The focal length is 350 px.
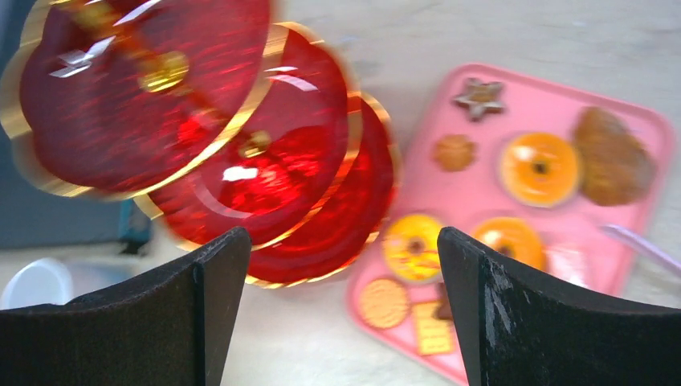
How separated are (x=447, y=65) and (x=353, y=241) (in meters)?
0.229

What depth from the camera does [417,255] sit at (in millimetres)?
332

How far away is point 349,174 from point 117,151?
23.8 cm

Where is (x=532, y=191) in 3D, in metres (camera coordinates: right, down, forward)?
(0.169, -0.006, 0.315)

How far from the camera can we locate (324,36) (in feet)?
1.467

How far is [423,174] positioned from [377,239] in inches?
3.34

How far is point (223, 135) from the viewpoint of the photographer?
0.157 meters

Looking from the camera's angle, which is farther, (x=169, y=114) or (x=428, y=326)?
(x=428, y=326)

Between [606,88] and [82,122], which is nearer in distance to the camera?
[82,122]

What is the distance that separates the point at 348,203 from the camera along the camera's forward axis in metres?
0.374

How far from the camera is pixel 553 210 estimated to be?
334 mm

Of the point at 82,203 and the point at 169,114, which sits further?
the point at 82,203

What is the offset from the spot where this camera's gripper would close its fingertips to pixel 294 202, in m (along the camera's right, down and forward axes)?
(-0.038, -0.013, 0.113)

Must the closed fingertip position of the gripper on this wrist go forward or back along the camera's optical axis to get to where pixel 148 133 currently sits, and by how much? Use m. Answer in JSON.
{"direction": "forward", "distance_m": 0.035}

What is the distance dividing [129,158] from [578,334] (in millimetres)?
197

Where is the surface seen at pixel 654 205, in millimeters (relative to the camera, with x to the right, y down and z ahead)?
(283, 6, 317)

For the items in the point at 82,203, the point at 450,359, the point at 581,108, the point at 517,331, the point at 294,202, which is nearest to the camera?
the point at 517,331

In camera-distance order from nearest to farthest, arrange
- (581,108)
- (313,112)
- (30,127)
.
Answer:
(30,127) < (313,112) < (581,108)

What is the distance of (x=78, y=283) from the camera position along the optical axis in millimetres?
360

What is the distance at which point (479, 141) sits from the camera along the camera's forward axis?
367 millimetres

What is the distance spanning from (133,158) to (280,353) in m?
0.270

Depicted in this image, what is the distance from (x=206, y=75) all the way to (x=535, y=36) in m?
0.362

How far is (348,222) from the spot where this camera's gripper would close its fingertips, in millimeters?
216

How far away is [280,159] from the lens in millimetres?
292

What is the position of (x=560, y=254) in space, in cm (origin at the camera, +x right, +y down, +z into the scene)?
(20.0, 5.2, 32.4)

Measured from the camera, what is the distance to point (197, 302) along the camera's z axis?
98mm

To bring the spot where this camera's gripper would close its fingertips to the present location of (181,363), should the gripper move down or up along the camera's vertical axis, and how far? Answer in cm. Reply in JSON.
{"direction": "down", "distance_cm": 2.7}
